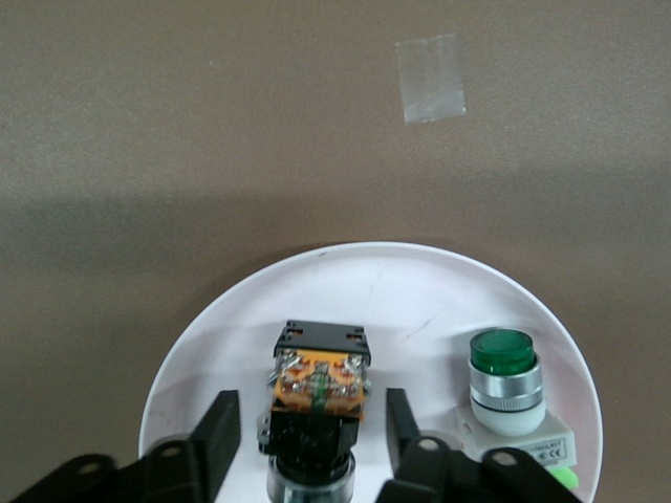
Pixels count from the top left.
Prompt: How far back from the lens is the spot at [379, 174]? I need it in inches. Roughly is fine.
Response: 6 in

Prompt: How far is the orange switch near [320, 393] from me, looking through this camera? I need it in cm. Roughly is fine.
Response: 14 cm

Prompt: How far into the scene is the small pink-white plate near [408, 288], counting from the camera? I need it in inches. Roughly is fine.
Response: 6 in

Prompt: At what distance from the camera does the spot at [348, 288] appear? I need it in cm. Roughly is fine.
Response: 16 cm

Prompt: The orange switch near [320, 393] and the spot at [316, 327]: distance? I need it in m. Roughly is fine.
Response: 0.03 m

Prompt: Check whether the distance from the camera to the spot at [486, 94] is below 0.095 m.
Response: nope

